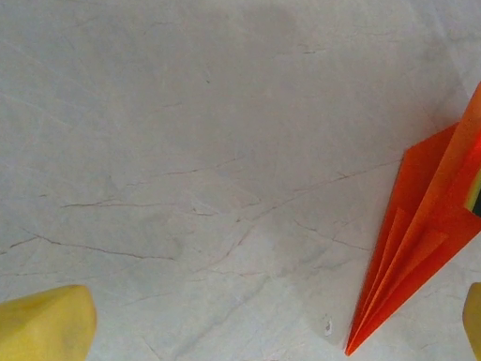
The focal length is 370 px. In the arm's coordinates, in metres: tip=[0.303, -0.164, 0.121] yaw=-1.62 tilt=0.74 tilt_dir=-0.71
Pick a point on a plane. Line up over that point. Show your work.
Plane: at (421, 239)
Where the gripper would land: (175, 257)
Offset right in the picture ≈ 0.169 m
Offset up in the picture ≈ 0.000 m
Picture right, in the arm's axes = (cos(yaw), sin(yaw)) = (cos(-1.62), sin(-1.62)) = (-0.049, -0.999)
Picture up, in the arm's axes = (-sin(yaw), cos(yaw)) = (0.999, -0.049)
Move = offset right × picture right + offset up × picture up = 0.169 × (-0.049, -0.999) + 0.000 × (0.999, -0.049) = (-0.008, -0.169) m
Target = tip + move = (0.303, -0.164) + (-0.008, -0.169) = (0.295, -0.333) m
Distance to move = √((-0.008)² + (-0.169)²) = 0.169 m
Lined up already (within 0.02 m)? 0.169 ≥ 0.02, so no
